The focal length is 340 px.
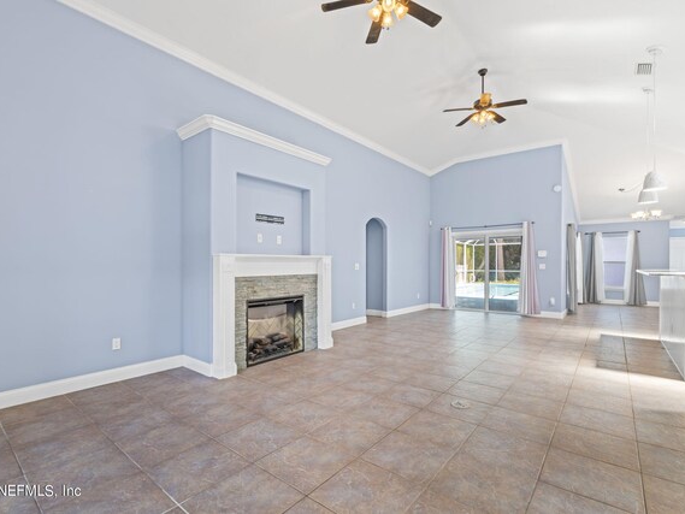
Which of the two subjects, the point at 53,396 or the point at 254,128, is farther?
the point at 254,128

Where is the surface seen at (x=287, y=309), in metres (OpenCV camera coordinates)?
(-0.80, 0.76, 4.84)

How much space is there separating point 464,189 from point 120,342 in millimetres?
8250

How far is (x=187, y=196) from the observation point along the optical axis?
3977mm

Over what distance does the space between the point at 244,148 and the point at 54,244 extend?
84.4 inches

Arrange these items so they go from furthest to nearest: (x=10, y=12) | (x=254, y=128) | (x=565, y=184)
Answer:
(x=565, y=184)
(x=254, y=128)
(x=10, y=12)

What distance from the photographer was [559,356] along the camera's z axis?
14.9 ft

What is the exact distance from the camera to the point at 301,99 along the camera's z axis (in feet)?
17.5

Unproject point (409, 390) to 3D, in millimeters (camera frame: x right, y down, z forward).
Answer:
(644, 1287, 3293)

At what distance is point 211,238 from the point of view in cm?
374

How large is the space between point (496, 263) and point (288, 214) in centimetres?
602

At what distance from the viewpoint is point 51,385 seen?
9.96 feet

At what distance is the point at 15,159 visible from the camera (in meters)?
2.89

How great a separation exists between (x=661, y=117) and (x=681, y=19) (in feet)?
10.4

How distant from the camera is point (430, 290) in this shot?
31.0ft

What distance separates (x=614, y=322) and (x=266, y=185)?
7878mm

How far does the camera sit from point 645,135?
270 inches

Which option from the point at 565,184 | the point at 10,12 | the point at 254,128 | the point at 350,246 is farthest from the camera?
the point at 565,184

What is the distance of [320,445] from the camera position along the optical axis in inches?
89.8

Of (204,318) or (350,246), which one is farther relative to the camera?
(350,246)

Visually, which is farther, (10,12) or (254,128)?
(254,128)

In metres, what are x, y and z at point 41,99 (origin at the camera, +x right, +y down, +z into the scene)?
(-2.76, -1.45, 3.04)

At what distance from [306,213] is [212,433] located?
10.8 ft
